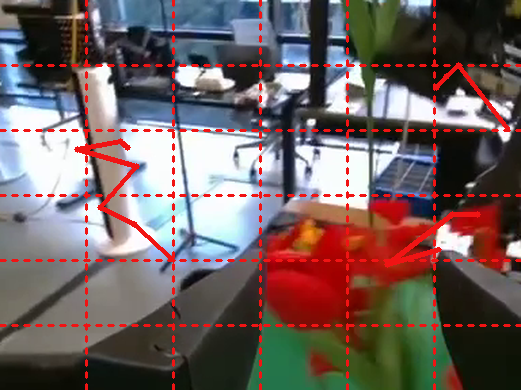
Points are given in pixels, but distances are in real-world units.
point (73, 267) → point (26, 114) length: 9 feet
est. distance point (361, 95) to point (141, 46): 7 feet
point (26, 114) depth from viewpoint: 15 feet
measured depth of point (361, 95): 4 feet
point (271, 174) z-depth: 11 feet
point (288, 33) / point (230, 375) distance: 12 feet
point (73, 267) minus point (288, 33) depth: -3 feet
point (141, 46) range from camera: 9 feet
